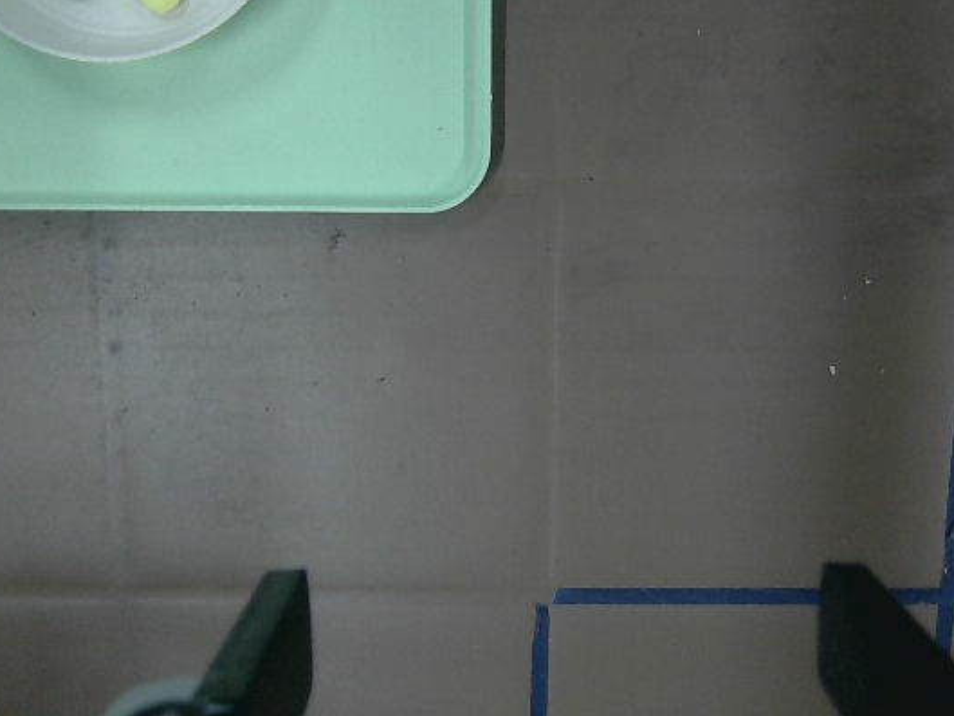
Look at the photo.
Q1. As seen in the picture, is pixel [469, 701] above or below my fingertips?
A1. Pixel [469, 701] appears below the fingertips in the picture.

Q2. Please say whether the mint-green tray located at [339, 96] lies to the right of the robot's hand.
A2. no

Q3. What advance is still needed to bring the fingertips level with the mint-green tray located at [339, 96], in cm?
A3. That'd be 29.8 centimetres.

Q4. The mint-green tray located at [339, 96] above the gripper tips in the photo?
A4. Yes.

